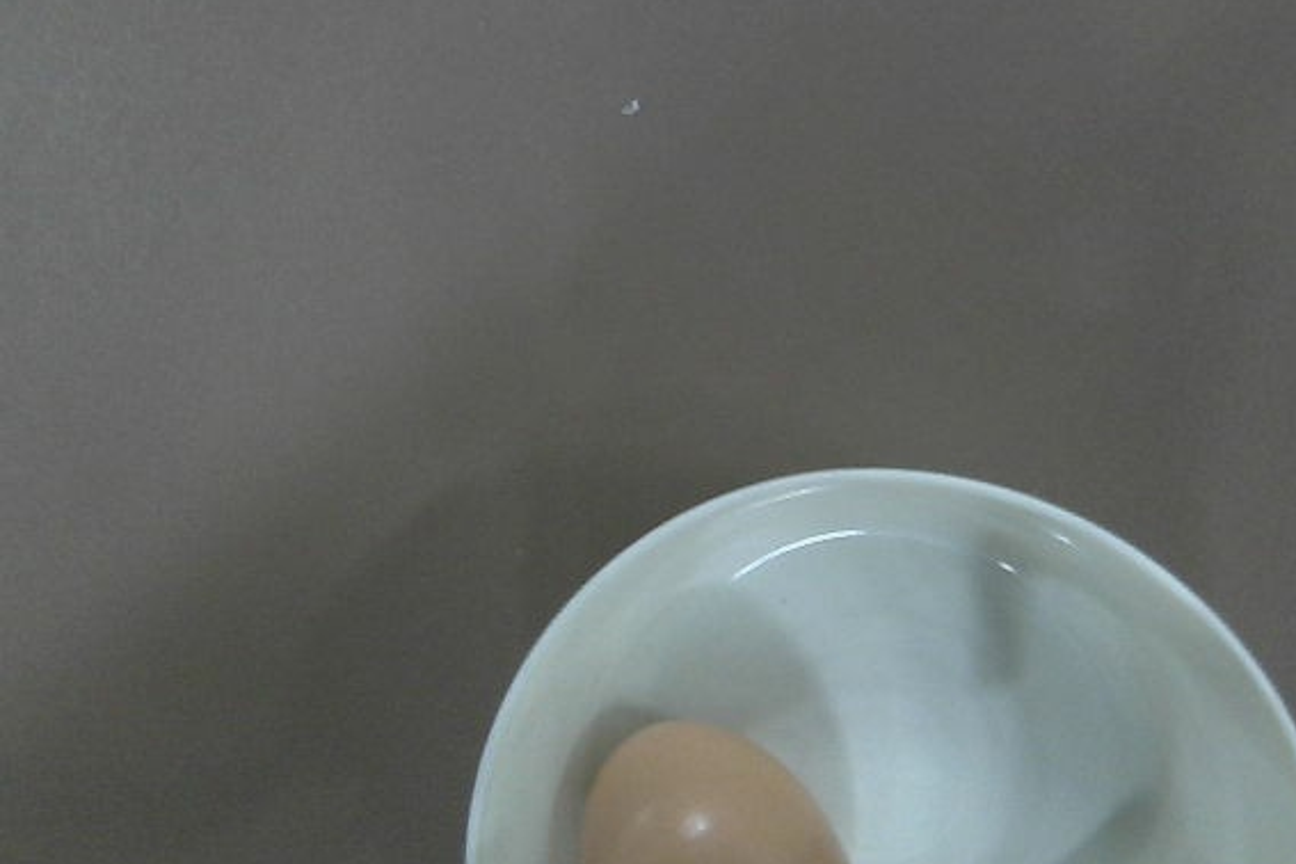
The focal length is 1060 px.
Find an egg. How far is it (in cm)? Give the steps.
Location: (689, 803)
Opposite edges: (586, 802), (814, 802)
Span in pixels = 814 - 586 = 228 px
Physical span ≈ 3.6 cm
Distance from the camera = focal length × physical span / span in pixels = 1060 × 3.6 / 228 = 16.7 cm
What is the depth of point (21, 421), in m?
0.206
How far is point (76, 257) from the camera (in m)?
0.205
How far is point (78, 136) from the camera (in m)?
0.205
